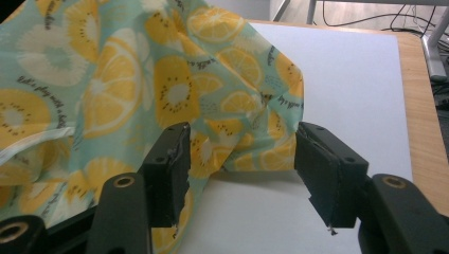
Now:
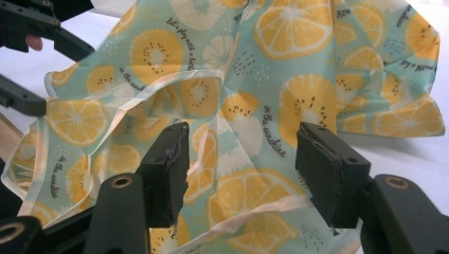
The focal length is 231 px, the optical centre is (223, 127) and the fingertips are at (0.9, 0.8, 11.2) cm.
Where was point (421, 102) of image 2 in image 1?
[293, 140]
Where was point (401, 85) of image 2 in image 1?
[281, 120]
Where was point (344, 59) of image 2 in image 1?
[220, 105]
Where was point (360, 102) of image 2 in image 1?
[248, 140]
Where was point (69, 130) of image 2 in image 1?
out of view
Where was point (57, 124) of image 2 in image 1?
out of view
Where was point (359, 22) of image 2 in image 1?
[232, 65]
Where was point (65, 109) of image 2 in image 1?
out of view
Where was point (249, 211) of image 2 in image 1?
out of view
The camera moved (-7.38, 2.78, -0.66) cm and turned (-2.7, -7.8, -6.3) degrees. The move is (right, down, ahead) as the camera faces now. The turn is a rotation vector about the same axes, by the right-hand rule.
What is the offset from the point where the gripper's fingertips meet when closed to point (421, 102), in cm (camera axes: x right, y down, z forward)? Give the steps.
Same point in image 1: (293, 140)
Lens distortion: small
Corrected for the turn = (293, 140) rotated by (2.7, 7.8, 6.3) degrees = (327, 139)
Disparity in x = 327 − 421 = -94 px
Pixels from centre = 327 − 223 = 104 px
Depth = (focal length × move right − pixels from centre × move ahead) / disparity = (231 × (-7.38) − 104 × (-0.66)) / (-94) = (-1704.78 − (-68.64)) / (-94) = -1636.14 / (-94) = 17.4 cm
Right of the camera ≈ 15.2 cm
Down from the camera ≈ -1.9 cm
From the fingertips = (right, down, depth) − fingertips = (15.2, -1.9, 17.4) − (0.9, 0.8, 11.2) = (14.3, -2.7, 6.2) cm
Between the fingers? no
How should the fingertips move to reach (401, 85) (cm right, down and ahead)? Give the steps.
Same point in image 1: (281, 120)
Lens distortion: small
Corrected for the turn = (281, 120) rotated by (2.7, 7.8, 6.3) degrees = (317, 117)
Disparity in x = 317 − 401 = -84 px
Pixels from centre = 317 − 223 = 94 px
Depth = (focal length × move right − pixels from centre × move ahead) / disparity = (231 × (-7.38) − 94 × (-0.66)) / (-84) = (-1704.78 − (-62.04)) / (-84) = -1642.74 / (-84) = 19.6 cm
Right of the camera ≈ 15.4 cm
Down from the camera ≈ -3.6 cm
From the fingertips = (right, down, depth) − fingertips = (15.4, -3.6, 19.6) − (0.9, 0.8, 11.2) = (14.5, -4.4, 8.4) cm
Between the fingers? no
